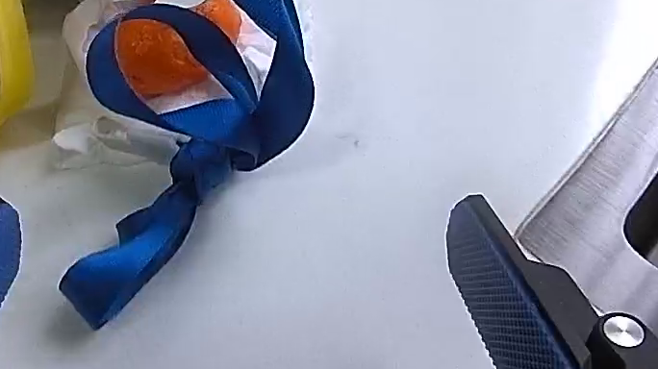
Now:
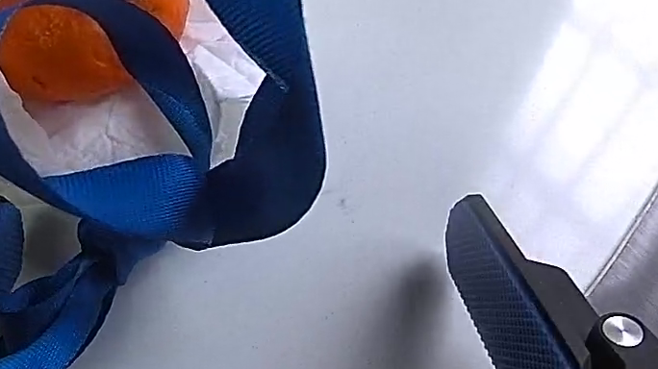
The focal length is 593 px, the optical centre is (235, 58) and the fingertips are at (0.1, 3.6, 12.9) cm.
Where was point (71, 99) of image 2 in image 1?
[160, 91]
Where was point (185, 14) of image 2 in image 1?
[237, 25]
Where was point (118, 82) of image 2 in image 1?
[192, 76]
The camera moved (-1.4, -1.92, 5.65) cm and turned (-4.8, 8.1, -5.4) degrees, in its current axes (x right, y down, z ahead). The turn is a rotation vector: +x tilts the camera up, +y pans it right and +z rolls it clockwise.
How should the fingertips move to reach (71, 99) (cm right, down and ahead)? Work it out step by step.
In image 1: (160, 91)
Lens distortion: small
Corrected for the turn = (160, 91) rotated by (4.8, -8.1, 5.4) degrees = (72, 30)
Shift in y = 30 - 99 = -69 px
Pixels from centre = 30 - 58 = -28 px
Depth = (focal length × move down - pixels from centre × move ahead) / shift = (593 × (-1.92) - (-28) × 5.65) / (-69) = (-1138.56 - (-158.2)) / (-69) = -980.36 / (-69) = 14.2 cm
Right of the camera = (x - centre x) × depth / focal length = (71 - 235) × 14.2 / 593 = -3.9 cm
Down from the camera = (y - centre y) × depth / focal length = (99 - 58) × 14.2 / 593 = 1.0 cm
From the fingertips = (right, down, depth) - fingertips = (-3.9, 1.0, 14.2) - (0.1, 3.6, 12.9) = (-4.0, -2.6, 1.3) cm
Is that point where the fingertips would close? no
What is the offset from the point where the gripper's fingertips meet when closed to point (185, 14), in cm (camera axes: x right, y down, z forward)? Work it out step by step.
In image 1: (237, 25)
Lens distortion: small
Corrected for the turn = (237, 25) rotated by (4.8, -8.1, 5.4) degrees = (158, -29)
Shift in y = -29 - 14 = -43 px
Pixels from centre = -29 - 58 = -87 px
Depth = (focal length × move down - pixels from centre × move ahead) / shift = (593 × (-1.92) - (-87) × 5.65) / (-43) = (-1138.56 - (-491.55)) / (-43) = -647.01 / (-43) = 15.0 cm
Right of the camera = (x - centre x) × depth / focal length = (185 - 235) × 15.0 / 593 = -1.3 cm
Down from the camera = (y - centre y) × depth / focal length = (14 - 58) × 15.0 / 593 = -1.1 cm
From the fingertips = (right, down, depth) - fingertips = (-1.3, -1.1, 15.0) - (0.1, 3.6, 12.9) = (-1.4, -4.7, 2.1) cm
Is that point where the fingertips would close? no
